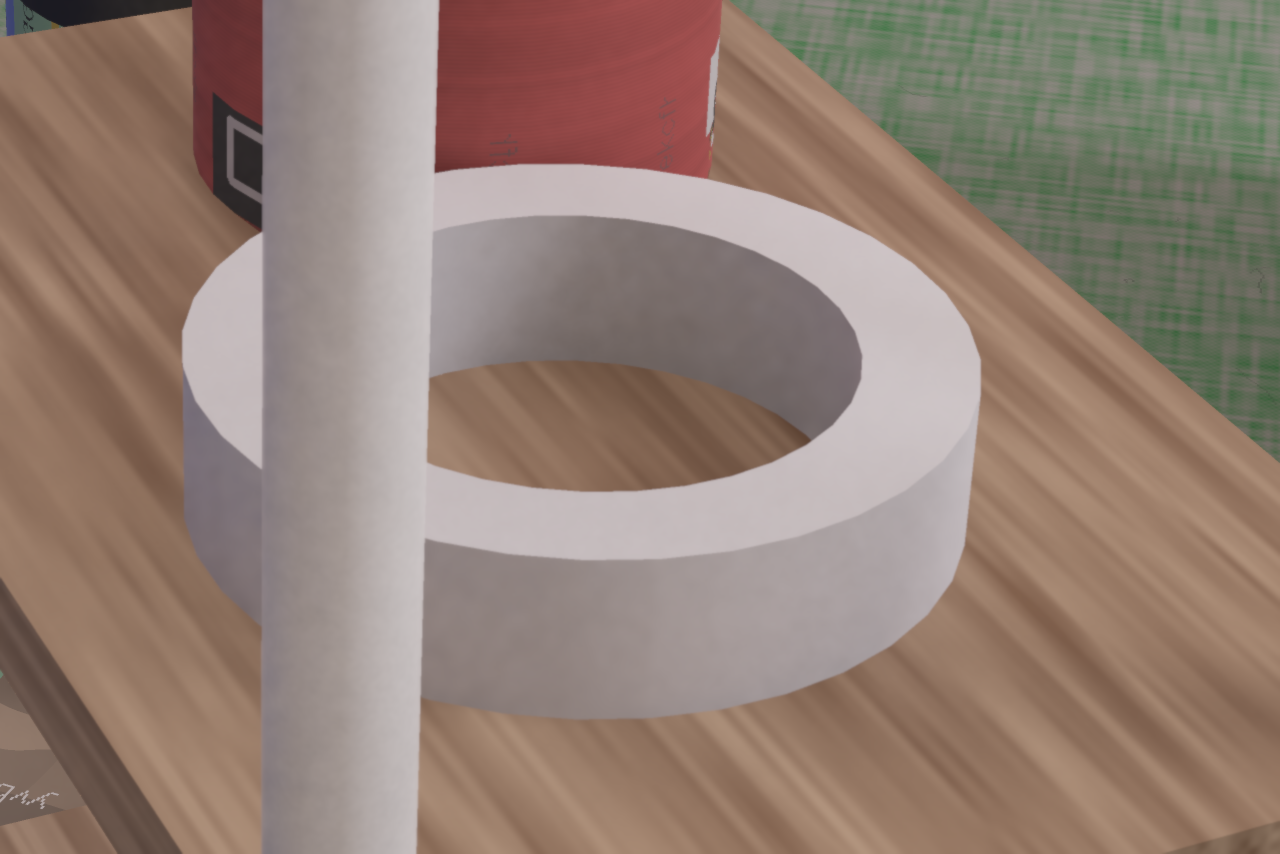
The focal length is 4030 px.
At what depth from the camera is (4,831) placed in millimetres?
754

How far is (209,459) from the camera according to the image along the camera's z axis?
0.527m

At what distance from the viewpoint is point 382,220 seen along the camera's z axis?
384mm

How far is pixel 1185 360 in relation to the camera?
3.179ft

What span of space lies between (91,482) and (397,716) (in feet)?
0.490

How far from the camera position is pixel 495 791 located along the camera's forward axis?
497mm

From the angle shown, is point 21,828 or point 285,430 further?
point 21,828

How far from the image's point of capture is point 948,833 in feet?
1.622

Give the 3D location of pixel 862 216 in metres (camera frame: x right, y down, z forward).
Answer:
(0.035, -0.033, 0.635)

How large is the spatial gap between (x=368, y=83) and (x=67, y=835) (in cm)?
40.1

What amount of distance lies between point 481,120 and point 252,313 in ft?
0.186

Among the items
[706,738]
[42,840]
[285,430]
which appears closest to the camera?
[285,430]

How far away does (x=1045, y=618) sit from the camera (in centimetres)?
53.7

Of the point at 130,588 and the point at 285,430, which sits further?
the point at 130,588

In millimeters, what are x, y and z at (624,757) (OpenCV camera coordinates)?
(-2, 41, 505)

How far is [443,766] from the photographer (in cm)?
50.1

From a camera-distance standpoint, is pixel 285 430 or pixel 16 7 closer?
pixel 285 430

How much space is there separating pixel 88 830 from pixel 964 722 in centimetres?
28.3

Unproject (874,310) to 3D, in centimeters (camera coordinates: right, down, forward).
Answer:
(3.2, -1.6, 55.8)

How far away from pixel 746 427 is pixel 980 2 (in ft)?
1.917

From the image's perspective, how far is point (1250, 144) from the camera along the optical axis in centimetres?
107.2

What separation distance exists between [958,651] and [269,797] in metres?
0.134

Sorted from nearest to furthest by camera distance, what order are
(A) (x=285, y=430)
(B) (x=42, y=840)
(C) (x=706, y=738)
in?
1. (A) (x=285, y=430)
2. (C) (x=706, y=738)
3. (B) (x=42, y=840)
